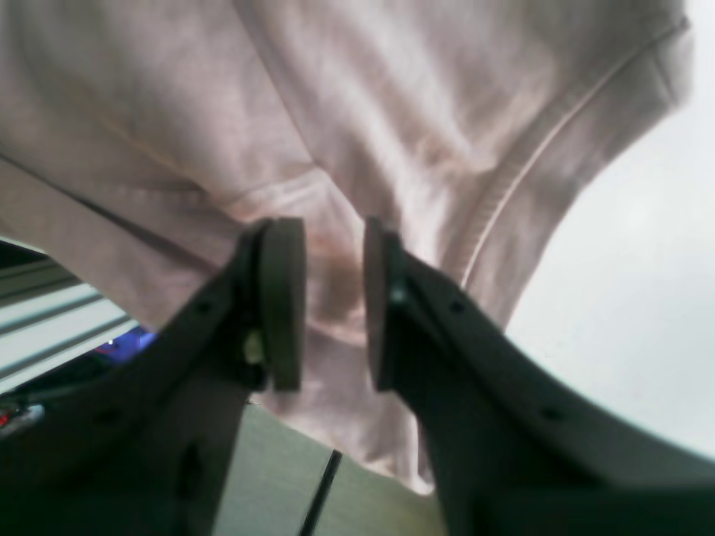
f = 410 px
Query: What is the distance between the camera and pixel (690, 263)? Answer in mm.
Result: 143
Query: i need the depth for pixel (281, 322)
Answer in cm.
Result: 8.9
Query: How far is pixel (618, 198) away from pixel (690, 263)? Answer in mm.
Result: 32
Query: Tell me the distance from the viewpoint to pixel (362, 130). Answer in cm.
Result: 11.9
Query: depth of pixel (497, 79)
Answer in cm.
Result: 12.8
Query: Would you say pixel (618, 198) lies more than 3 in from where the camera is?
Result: Yes
